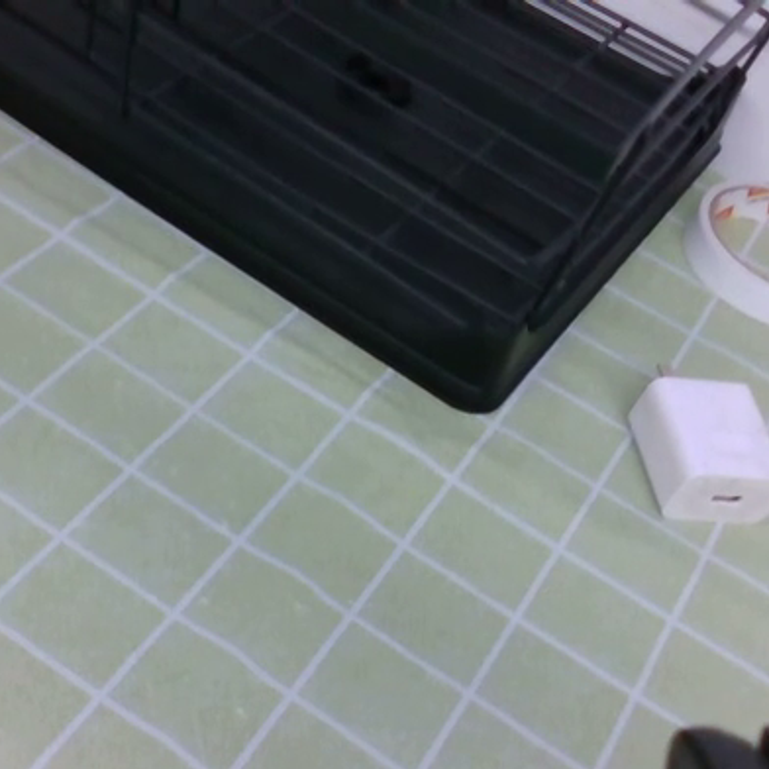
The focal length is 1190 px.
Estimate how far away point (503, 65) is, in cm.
62.2
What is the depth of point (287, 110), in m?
0.558
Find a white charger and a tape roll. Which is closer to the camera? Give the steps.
White charger: at (699, 430), depth ≈ 47.1 cm
Tape roll: at (742, 216), depth ≈ 62.2 cm
Depths: 47.1 < 62.2
Closer: white charger
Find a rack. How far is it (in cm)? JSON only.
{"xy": [436, 171], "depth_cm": 54.8}
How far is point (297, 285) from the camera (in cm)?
49.9
